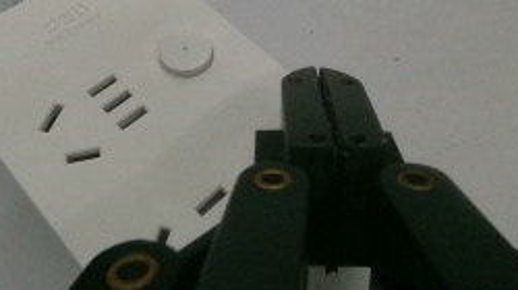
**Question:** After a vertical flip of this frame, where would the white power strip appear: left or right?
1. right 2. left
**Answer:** 2. left

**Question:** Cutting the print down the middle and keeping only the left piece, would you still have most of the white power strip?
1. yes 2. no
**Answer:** 1. yes

